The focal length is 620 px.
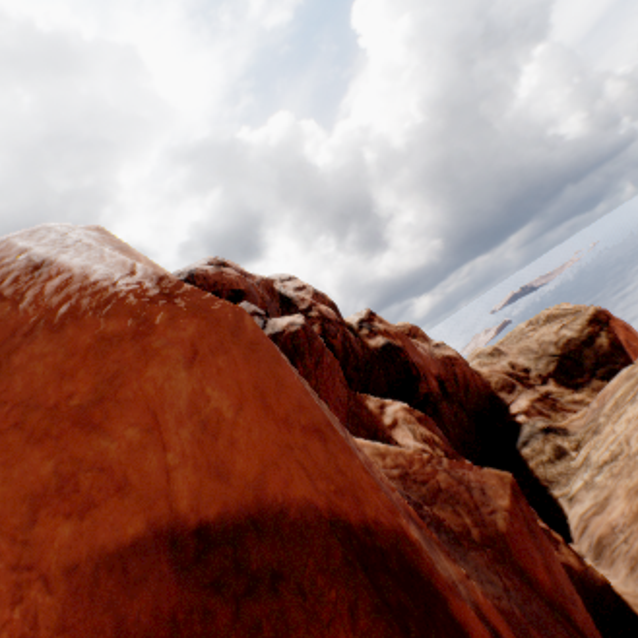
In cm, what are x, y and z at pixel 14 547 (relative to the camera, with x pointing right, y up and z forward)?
(-85, -63, 178)

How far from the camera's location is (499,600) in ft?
7.42

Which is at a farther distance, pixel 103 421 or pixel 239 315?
pixel 239 315

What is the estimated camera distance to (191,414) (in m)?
1.88

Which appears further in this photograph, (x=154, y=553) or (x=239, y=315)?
(x=239, y=315)

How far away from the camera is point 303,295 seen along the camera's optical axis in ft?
70.1

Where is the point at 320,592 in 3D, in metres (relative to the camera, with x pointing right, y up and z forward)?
(0.01, -0.70, 1.63)

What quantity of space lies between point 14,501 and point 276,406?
0.79 meters

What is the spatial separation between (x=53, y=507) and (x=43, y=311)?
84 centimetres

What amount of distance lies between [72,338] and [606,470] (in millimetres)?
15749

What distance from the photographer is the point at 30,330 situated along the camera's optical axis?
2.28 metres

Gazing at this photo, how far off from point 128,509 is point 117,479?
0.31ft

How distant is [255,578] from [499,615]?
95 centimetres

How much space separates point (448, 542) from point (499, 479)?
77 centimetres

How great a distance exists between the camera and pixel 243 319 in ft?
7.20

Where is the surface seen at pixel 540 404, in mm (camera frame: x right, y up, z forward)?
(8202, -3109, 22994)

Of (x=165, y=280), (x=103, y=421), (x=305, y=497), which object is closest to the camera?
(x=305, y=497)

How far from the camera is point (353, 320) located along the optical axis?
22.6 metres

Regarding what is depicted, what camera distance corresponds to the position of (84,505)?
5.72 ft

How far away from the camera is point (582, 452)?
702 inches

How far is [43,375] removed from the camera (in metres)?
2.10

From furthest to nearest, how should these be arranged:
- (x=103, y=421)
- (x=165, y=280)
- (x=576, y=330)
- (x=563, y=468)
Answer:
(x=576, y=330) → (x=563, y=468) → (x=165, y=280) → (x=103, y=421)

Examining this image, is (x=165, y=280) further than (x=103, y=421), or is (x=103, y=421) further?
(x=165, y=280)
